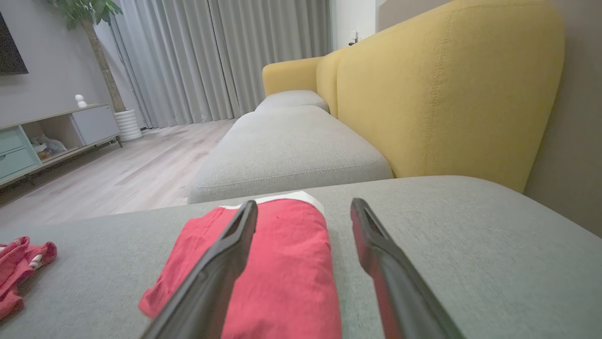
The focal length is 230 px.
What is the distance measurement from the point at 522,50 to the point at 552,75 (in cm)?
9.2

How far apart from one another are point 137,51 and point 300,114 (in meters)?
3.35

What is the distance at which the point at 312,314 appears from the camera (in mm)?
170

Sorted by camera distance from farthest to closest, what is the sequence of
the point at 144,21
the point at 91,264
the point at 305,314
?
the point at 144,21
the point at 91,264
the point at 305,314

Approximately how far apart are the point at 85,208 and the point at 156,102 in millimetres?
2662

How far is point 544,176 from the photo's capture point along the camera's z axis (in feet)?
1.73

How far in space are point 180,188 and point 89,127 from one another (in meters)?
1.64

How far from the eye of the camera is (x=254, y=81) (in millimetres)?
3348

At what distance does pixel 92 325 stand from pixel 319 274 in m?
0.21

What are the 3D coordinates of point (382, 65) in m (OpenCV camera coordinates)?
(0.240, -0.365, 0.686)

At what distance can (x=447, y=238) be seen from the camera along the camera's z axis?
0.27 metres

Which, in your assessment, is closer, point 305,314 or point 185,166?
point 305,314

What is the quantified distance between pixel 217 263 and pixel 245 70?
3710mm

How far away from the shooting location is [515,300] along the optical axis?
0.626ft

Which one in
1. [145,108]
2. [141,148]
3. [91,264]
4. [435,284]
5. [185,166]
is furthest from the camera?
[145,108]

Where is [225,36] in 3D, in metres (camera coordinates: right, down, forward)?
(-1.016, -2.044, 3.086)

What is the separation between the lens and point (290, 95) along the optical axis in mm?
2133

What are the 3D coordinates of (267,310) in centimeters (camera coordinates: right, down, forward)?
(-2.5, 9.2, 17.2)

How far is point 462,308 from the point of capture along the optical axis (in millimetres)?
189

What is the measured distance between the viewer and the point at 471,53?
0.43m

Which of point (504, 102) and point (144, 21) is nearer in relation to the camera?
point (504, 102)

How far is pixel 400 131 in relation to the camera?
0.60m

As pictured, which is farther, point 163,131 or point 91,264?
point 163,131
